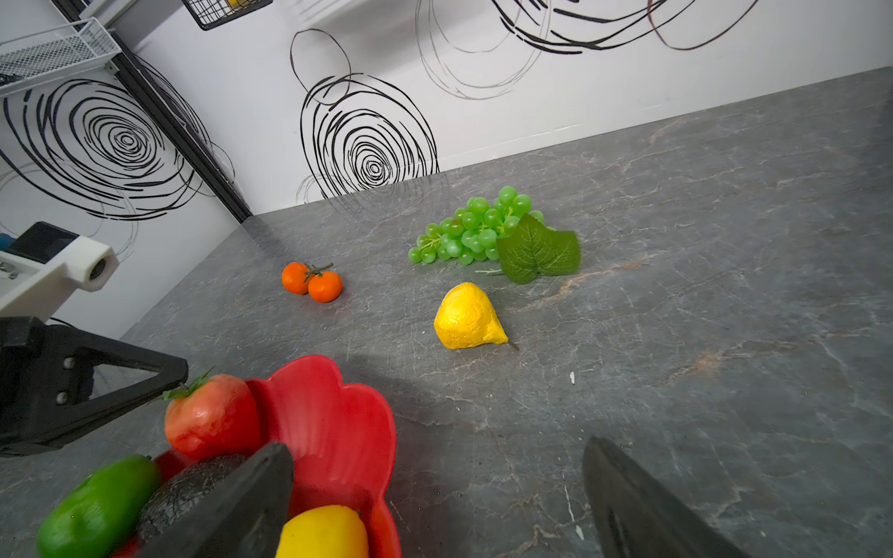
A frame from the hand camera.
so is the red plastic apple left of the tool tip or what
True or false? True
What's the range from the camera to the red plastic apple? In millimetres, please. A rough figure will do. Number only. 236
